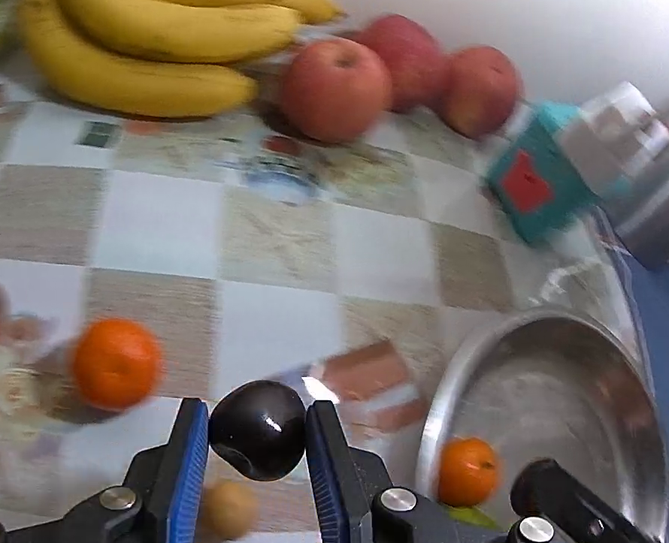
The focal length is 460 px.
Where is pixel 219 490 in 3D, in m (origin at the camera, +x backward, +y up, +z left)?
(-0.168, -0.089, 0.044)

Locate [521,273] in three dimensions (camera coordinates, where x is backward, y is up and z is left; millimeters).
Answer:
(-325, 0, -140)

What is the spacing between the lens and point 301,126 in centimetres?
29.0

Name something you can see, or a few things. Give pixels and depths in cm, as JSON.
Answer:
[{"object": "table", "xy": [154, 227], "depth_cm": 23.0}, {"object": "dark plum", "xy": [259, 428], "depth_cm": 11.7}]

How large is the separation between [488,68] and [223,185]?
0.241 m

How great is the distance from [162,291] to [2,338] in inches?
3.33

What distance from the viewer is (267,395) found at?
12.4cm

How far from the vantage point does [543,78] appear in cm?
44.2

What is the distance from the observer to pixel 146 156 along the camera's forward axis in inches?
9.80

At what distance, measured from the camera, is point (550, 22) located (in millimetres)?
386

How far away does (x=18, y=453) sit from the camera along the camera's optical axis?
6.14 inches

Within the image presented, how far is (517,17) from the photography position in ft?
1.250

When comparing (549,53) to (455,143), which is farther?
(549,53)

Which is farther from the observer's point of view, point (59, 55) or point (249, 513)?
point (59, 55)

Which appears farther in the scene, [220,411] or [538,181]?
[538,181]

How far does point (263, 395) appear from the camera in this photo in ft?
0.405

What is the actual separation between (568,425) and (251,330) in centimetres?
22.5

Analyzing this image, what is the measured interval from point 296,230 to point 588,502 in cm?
20.4
